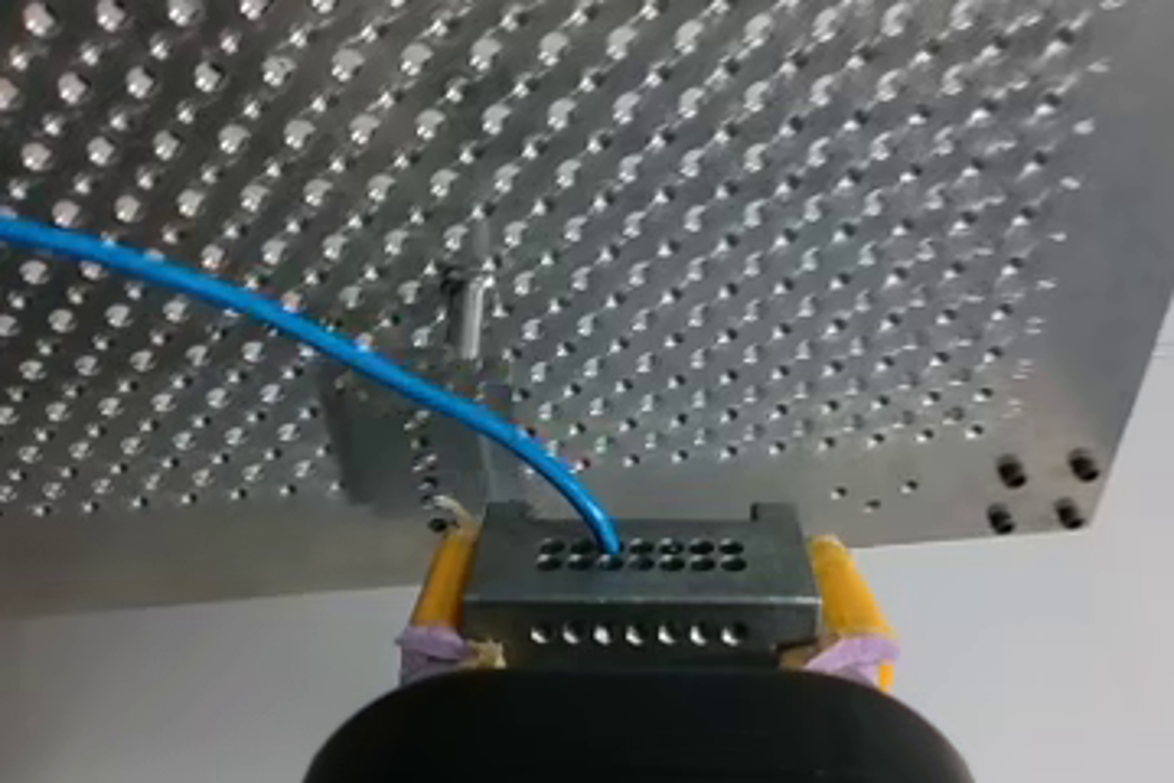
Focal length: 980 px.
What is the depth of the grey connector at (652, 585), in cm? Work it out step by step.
Actual size ≈ 4.2 cm
Opposite edges: (464, 585), (816, 585)
Apparent size = 816 − 464 = 352 px
Distance = focal length × actual size ÷ apparent size = 980 × 4.2 ÷ 352 = 11.7 cm
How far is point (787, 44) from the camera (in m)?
0.28
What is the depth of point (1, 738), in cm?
71.7
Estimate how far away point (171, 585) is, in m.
0.43
